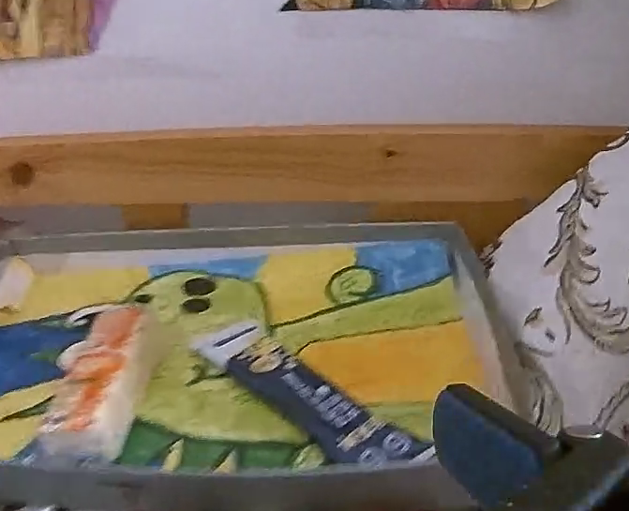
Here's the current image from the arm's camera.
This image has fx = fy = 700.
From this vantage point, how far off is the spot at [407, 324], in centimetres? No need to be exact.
about 45 cm
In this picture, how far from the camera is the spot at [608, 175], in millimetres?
about 405 mm
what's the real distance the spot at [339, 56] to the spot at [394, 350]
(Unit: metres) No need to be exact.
about 0.25 m
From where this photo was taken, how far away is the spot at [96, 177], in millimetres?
about 517 mm
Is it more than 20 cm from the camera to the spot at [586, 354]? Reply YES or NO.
YES
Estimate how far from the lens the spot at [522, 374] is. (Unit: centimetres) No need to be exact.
about 34 cm
